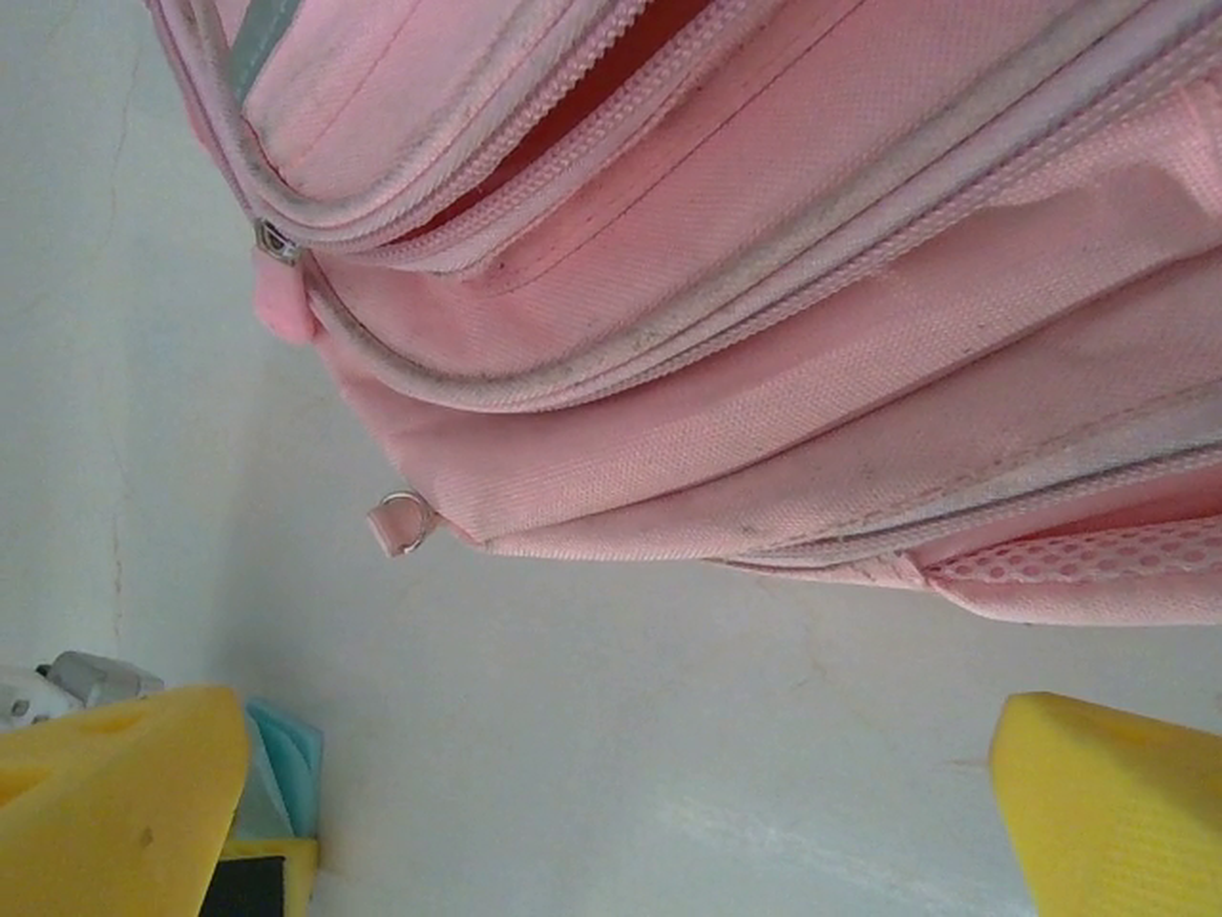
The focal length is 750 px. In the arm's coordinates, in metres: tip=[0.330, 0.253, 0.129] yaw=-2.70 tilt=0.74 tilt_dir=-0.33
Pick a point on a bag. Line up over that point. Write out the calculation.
Bag: pixel (799, 287)
Going straight down, the gripper lands at: (861, 601)
Gap right in the picture: about 0.019 m (measured parallel to the ground, though from here the point appears left of the landing spot)
Gap up in the picture: about 0.056 m
Picture right, in the arm's axes = (cos(yaw), sin(yaw)) = (cos(-2.70), sin(-2.70)) = (-0.904, -0.427)
Picture up, in the arm's axes = (-sin(yaw), cos(yaw)) = (0.427, -0.904)
Move = gap right * picture right + gap up * picture up = 0.019 * (-0.904, -0.427) + 0.056 * (0.427, -0.904) = (0.007, -0.059) m
Target = tip + move = (0.330, 0.253) + (0.007, -0.059) = (0.337, 0.194) m
Distance to move = sqrt(0.007^2 + (-0.059)^2) = 0.059 m
Already lined up (within 0.02 m)? 0.059 >= 0.02, so no
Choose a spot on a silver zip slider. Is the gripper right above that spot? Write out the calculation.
Silver zip slider: pixel (273, 243)
Going straight down, the gripper lands at: (861, 601)
Gap right in the picture: about -0.077 m
Gap up in the picture: about 0.074 m
Picture right, in the arm's axes = (cos(yaw), sin(yaw)) = (cos(-2.70), sin(-2.70)) = (-0.904, -0.427)
Picture up, in the arm's axes = (-sin(yaw), cos(yaw)) = (0.427, -0.904)
Move = gap right * picture right + gap up * picture up = -0.077 * (-0.904, -0.427) + 0.074 * (0.427, -0.904) = (0.101, -0.034) m
Target = tip + move = (0.330, 0.253) + (0.101, -0.034) = (0.431, 0.219) m
Distance to move = sqrt(0.101^2 + (-0.034)^2) = 0.107 m
Lined up (within 0.02 m)? 0.107 >= 0.02, so no
